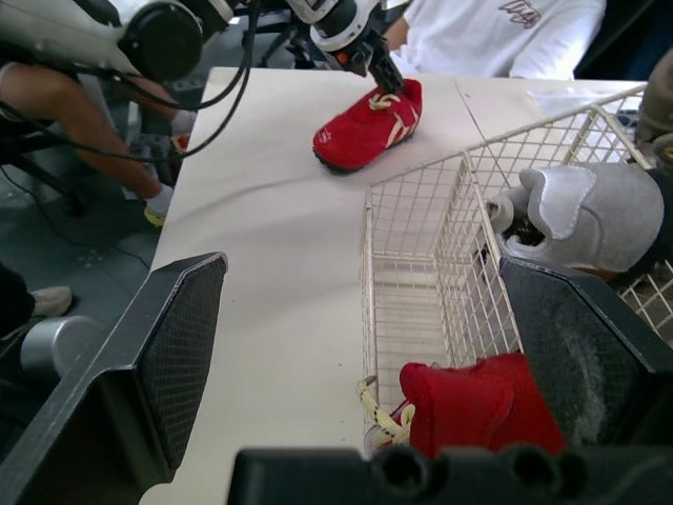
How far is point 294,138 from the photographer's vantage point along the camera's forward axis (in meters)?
0.508

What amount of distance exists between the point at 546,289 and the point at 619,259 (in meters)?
0.148

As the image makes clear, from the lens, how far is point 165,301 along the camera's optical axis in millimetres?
69

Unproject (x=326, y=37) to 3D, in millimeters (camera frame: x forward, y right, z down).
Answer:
(405, -13, -213)

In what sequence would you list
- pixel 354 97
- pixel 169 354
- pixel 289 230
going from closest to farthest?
pixel 169 354, pixel 289 230, pixel 354 97

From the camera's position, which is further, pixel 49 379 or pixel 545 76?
pixel 545 76

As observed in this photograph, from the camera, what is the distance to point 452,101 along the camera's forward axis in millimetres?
581

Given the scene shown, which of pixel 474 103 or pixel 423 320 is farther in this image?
pixel 474 103

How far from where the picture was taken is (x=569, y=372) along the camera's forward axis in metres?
0.074

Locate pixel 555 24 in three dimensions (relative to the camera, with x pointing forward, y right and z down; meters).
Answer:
(0.786, 0.416, -0.441)

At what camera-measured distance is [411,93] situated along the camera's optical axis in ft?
1.638

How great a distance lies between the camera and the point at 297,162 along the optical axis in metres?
0.477

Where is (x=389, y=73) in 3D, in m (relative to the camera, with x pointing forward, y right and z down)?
(0.460, 0.056, -0.202)

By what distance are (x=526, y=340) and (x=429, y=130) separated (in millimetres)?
479

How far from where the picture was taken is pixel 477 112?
56.6 centimetres

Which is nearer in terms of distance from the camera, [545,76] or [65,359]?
[65,359]

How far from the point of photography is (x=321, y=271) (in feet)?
1.208

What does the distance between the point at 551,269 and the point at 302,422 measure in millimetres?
234

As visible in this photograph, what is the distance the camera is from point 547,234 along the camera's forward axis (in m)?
0.199

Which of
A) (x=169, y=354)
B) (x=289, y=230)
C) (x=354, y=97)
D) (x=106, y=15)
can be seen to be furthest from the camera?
(x=354, y=97)

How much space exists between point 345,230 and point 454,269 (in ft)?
0.362

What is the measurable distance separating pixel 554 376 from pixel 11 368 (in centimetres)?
45.8

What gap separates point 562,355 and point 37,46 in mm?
399
